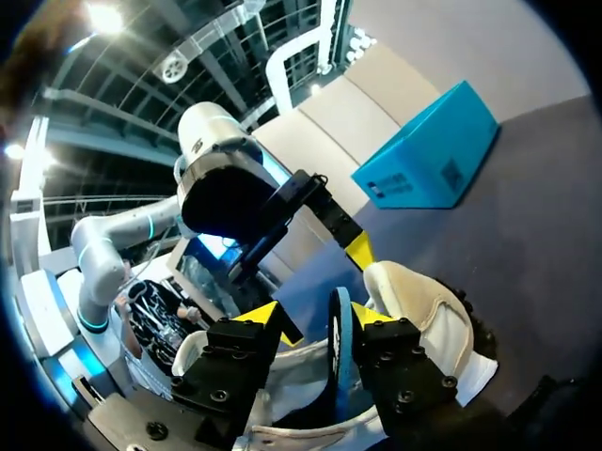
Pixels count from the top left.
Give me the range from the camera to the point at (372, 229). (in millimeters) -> About 524 millimeters
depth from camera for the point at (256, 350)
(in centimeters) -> About 6.7 centimeters
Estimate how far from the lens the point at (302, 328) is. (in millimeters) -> About 386 millimeters
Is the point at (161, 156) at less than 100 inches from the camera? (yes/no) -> No
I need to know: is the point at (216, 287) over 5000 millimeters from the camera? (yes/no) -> No
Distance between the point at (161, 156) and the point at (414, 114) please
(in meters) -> About 5.471 meters
